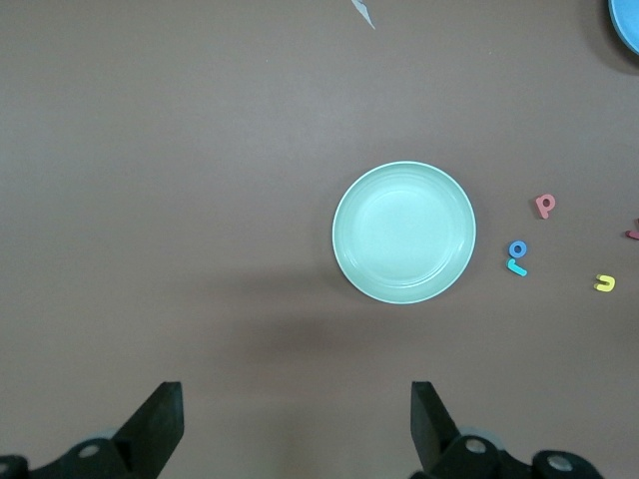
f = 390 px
- forward reach from fingertips to the green plate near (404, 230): 392 mm
- the green plate alignment move from the tool axis: 126 mm to the right, 48 mm up
